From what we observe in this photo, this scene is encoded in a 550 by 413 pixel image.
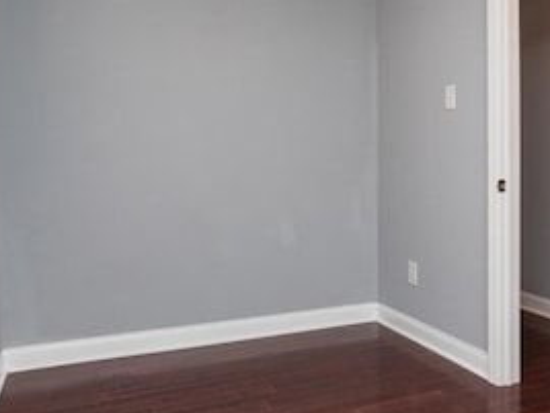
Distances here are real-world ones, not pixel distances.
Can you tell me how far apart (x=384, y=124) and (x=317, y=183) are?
0.57 m

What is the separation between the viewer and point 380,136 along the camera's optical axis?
3.81 meters

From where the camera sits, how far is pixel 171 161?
3.48 meters

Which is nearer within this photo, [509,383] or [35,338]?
[509,383]

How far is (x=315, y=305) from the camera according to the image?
3794 mm

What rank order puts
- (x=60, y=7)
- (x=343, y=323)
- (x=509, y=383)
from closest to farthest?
(x=509, y=383)
(x=60, y=7)
(x=343, y=323)

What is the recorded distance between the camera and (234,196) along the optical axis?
361 cm

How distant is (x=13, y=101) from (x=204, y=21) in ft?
3.46

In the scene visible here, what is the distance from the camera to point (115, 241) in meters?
3.41

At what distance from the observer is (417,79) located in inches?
131

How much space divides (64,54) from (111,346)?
5.03 ft

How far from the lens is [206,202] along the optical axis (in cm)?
356

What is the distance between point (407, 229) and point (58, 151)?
192 cm

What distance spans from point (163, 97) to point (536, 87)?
2.42 meters

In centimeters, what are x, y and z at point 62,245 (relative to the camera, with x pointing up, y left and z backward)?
(-19, 105, -333)

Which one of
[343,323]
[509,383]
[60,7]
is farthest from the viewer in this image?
[343,323]

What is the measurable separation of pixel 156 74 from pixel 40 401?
1687mm

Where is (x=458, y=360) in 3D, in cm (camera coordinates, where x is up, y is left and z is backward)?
(-78, -95, -302)

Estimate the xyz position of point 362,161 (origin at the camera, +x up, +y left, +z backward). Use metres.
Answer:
(0.29, -0.58, -3.85)

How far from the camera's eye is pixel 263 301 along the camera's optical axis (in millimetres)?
3690

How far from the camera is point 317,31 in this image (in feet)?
12.1

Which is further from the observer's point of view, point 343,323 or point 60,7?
point 343,323
